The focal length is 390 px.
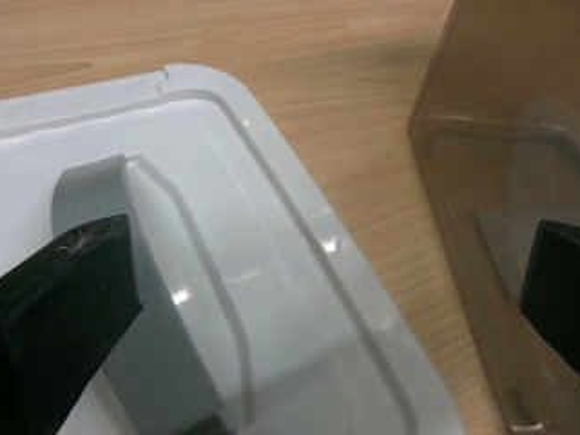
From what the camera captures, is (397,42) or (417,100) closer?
(417,100)

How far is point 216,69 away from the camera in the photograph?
0.737 ft

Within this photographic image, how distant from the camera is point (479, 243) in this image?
19.9 cm

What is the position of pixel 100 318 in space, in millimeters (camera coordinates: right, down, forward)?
(-35, 19, 73)

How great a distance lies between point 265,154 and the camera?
199 millimetres

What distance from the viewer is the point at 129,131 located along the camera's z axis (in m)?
0.204

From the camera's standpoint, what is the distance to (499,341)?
0.561 feet

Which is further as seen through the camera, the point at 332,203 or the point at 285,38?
the point at 285,38

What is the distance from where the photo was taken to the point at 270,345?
15.5 centimetres

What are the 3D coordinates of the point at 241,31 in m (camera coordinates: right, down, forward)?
(-0.033, -0.126, 0.267)

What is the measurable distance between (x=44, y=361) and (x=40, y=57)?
22.6cm

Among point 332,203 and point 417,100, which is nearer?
point 332,203

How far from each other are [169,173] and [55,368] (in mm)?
140

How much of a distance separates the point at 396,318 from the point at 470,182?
102mm

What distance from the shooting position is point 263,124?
208 millimetres

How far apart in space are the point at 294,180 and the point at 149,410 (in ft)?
0.382

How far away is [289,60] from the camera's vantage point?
0.257 metres

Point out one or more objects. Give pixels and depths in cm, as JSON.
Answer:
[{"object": "glossy white plastic lid", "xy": [207, 272], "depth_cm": 16.8}]
